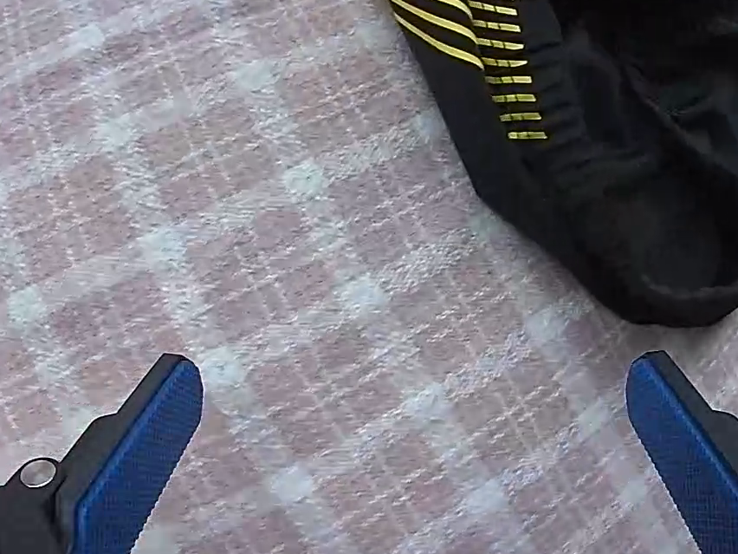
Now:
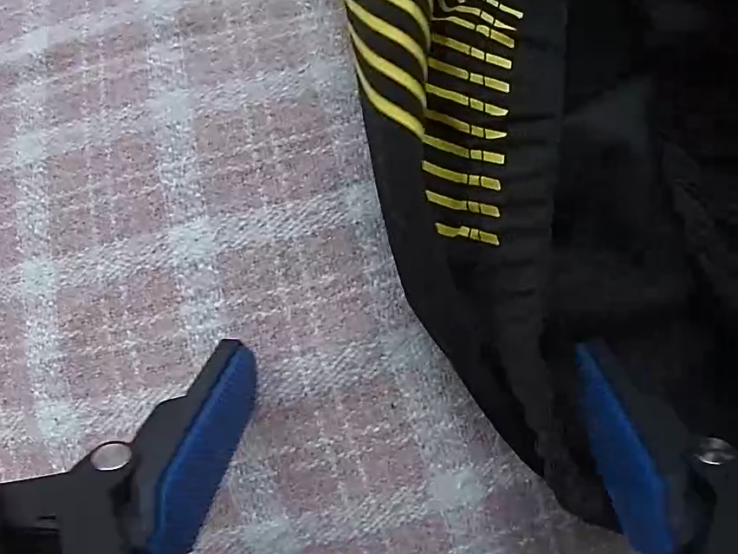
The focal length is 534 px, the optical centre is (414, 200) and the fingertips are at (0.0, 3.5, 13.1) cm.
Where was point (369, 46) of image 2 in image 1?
[424, 7]
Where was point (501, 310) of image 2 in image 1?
[561, 181]
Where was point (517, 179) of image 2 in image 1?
[543, 92]
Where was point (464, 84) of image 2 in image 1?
[483, 30]
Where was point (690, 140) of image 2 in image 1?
[635, 57]
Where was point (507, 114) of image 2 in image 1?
[523, 47]
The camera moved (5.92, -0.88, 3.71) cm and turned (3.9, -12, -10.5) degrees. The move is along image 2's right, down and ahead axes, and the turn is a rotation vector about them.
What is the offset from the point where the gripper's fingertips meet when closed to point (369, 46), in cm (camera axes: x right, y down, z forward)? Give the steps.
Match in image 1: (424, 7)
Lens distortion: small
Corrected for the turn = (424, 7) rotated by (-3.9, 12, 10.5) degrees = (569, 57)
Parallax in x = 569 - 369 = 200 px
Pixels from centre = 569 - 414 = 155 px
Depth = (focal length * move right - pixels from centre * move ahead) / parallax = (534 * 5.92 - 155 * 3.71) / 200 = (3161.28 - 575.05) / 200 = 2586.23 / 200 = 12.9 cm
Right of the camera = (x - centre x) * depth / focal length = (369 - 414) * 12.9 / 534 = -1.1 cm
Down from the camera = (y - centre y) * depth / focal length = (46 - 200) * 12.9 / 534 = -3.7 cm
From the fingertips = (right, down, depth) - fingertips = (-1.1, -3.7, 12.9) - (0.0, 3.5, 13.1) = (-1.1, -7.2, -0.2) cm
Between the fingers? no
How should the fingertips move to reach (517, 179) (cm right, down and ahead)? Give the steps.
Match in image 1: (543, 92)
Lens distortion: small
Corrected for the turn = (543, 92) rotated by (-3.9, 12, 10.5) degrees = (683, 160)
Parallax in x = 683 - 517 = 166 px
Pixels from centre = 683 - 414 = 269 px
Depth = (focal length * move right - pixels from centre * move ahead) / parallax = (534 * 5.92 - 269 * 3.71) / 166 = (3161.28 - 997.99) / 166 = 2163.29 / 166 = 13.0 cm
Right of the camera = (x - centre x) * depth / focal length = (517 - 414) * 13.0 / 534 = 2.5 cm
Down from the camera = (y - centre y) * depth / focal length = (179 - 200) * 13.0 / 534 = -0.5 cm
From the fingertips = (right, down, depth) - fingertips = (2.5, -0.5, 13.0) - (0.0, 3.5, 13.1) = (2.5, -4.0, -0.1) cm
Between the fingers? no
